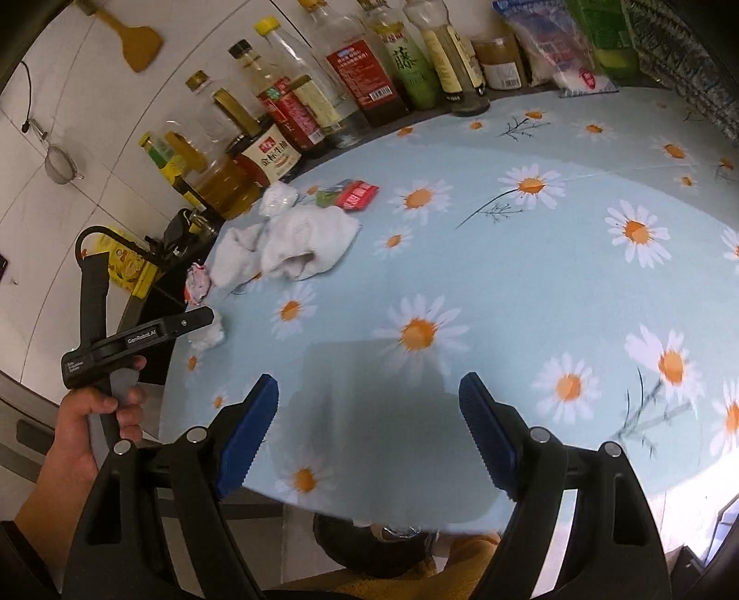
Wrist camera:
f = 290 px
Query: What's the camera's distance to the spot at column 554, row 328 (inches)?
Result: 5.6 inches.
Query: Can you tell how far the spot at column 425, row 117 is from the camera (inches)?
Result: 12.9 inches.
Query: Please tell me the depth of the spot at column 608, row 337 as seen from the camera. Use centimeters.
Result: 11.9 centimeters.
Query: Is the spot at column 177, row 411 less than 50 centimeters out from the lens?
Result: Yes.
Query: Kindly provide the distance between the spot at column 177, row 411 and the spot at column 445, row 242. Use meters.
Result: 0.378 meters.
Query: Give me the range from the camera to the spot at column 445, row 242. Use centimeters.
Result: 21.1 centimeters.
